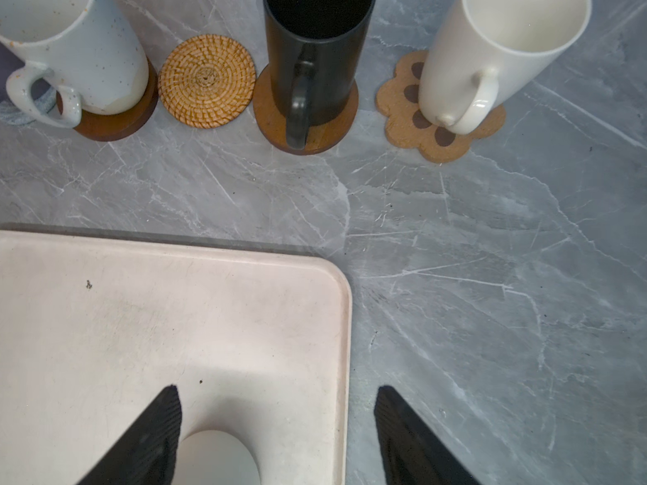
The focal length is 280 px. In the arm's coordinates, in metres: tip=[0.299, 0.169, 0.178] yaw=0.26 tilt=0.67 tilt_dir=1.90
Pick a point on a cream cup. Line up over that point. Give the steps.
Cream cup: at (498, 57)
Spot straight below the gripper: (295, 342)
Error right in the picture: about 0.137 m
Error up in the picture: about 0.182 m
Picture right, in the arm's axes = (cos(yaw), sin(yaw)) = (cos(0.26), sin(0.26)) = (0.966, 0.257)
Picture up, in the arm's axes = (-sin(yaw), cos(yaw)) = (-0.257, 0.966)
Move = error right * picture right + error up * picture up = 0.137 * (0.966, 0.257) + 0.182 * (-0.257, 0.966) = (0.086, 0.211) m
Goal = tip + move = (0.299, 0.169) + (0.086, 0.211) = (0.385, 0.380) m
Length of the move = sqrt(0.086^2 + 0.211^2) = 0.228 m
Lined up before the move (within 0.02 m)? 0.228 >= 0.02, so no
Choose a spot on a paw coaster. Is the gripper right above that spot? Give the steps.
Paw coaster: at (402, 125)
Spot straight below the gripper: (295, 342)
Error right in the picture: about 0.110 m
Error up in the picture: about 0.198 m
Picture right, in the arm's axes = (cos(yaw), sin(yaw)) = (cos(0.26), sin(0.26)) = (0.966, 0.257)
Picture up, in the arm's axes = (-sin(yaw), cos(yaw)) = (-0.257, 0.966)
Move = error right * picture right + error up * picture up = 0.110 * (0.966, 0.257) + 0.198 * (-0.257, 0.966) = (0.055, 0.220) m
Goal = tip + move = (0.299, 0.169) + (0.055, 0.220) = (0.354, 0.389) m
Length of the move = sqrt(0.055^2 + 0.220^2) = 0.227 m
Lined up (within 0.02 m)? 0.227 >= 0.02, so no
